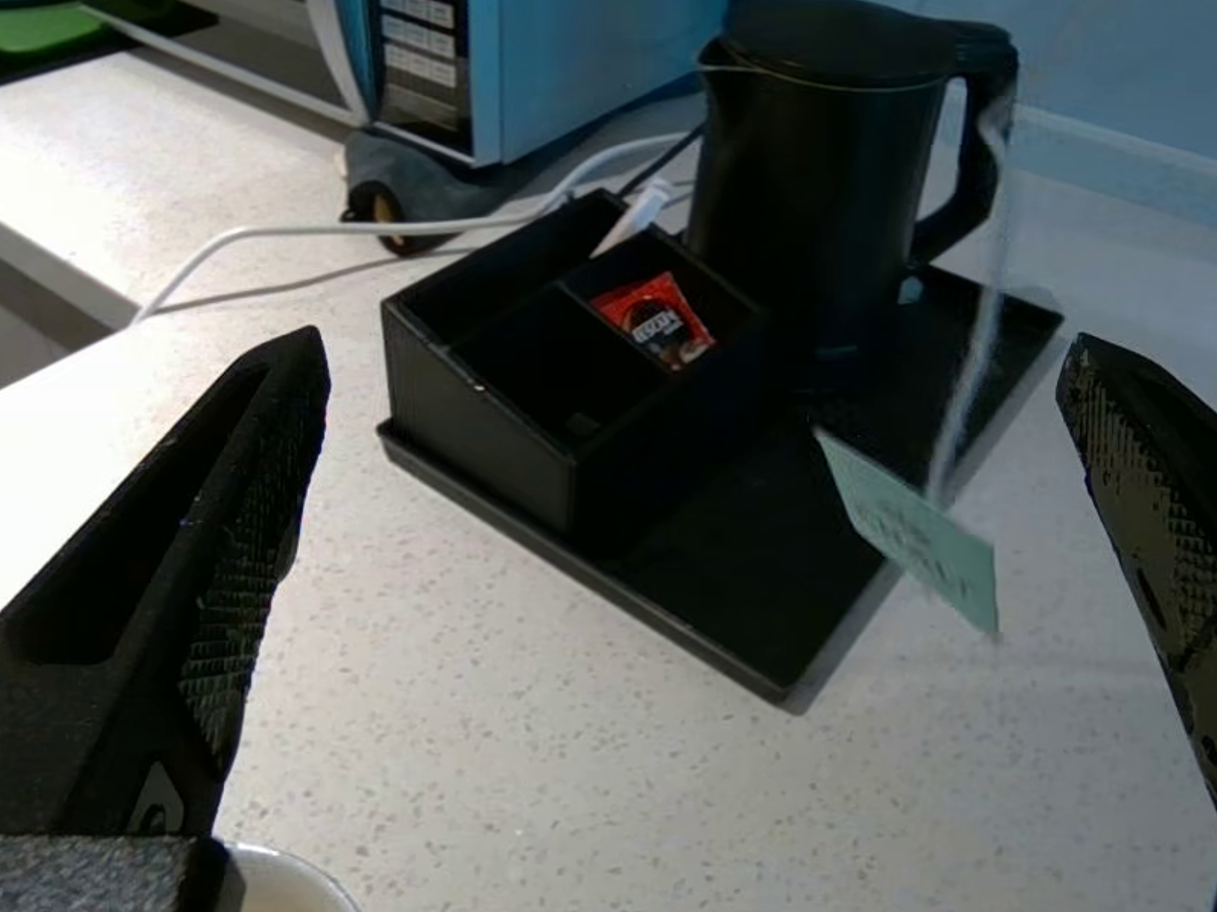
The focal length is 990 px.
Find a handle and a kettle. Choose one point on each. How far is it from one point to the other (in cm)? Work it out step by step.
Handle: at (989, 60), depth: about 49.3 cm
Kettle: at (827, 67), depth: about 45.1 cm
Difference across the image: about 9.3 cm
Depth difference = 49.3 - 45.1 = 4.2 cm
Distance = sqrt(difference across the image^2 + depth difference^2) = sqrt(9.3^2 + 4.2^2) = 10.2 cm
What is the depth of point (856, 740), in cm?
39.9
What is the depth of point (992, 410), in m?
0.550
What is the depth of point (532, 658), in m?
0.426
